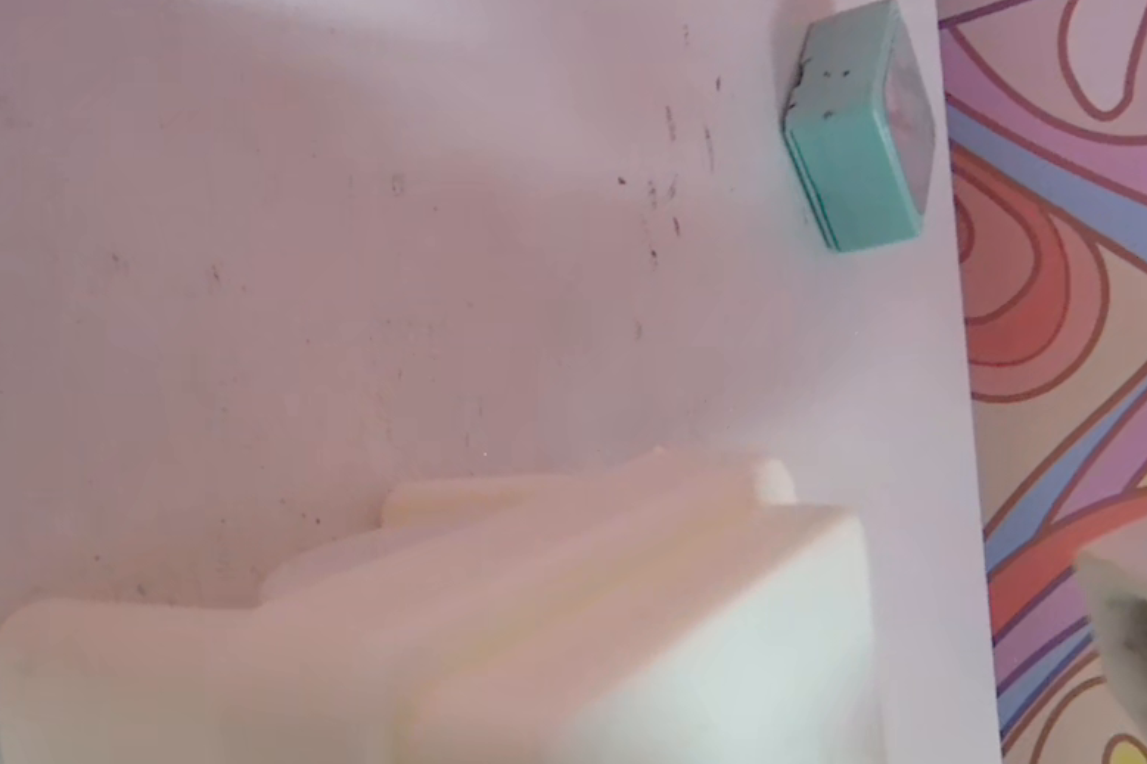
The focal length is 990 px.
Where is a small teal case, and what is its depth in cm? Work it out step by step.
Pixel: (858, 112)
Endpoints: (828, 16), (891, 242)
Span in pixels = sqrt((891 - 828)**2 + (242 - 16)**2) = 235 px
Real span ~ 7.8 cm
Distance = focal length * real span / span in pixels = 990 * 7.8 / 235 = 32.9 cm
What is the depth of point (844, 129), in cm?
32.5
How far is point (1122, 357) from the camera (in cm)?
50.8
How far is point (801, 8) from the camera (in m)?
0.35
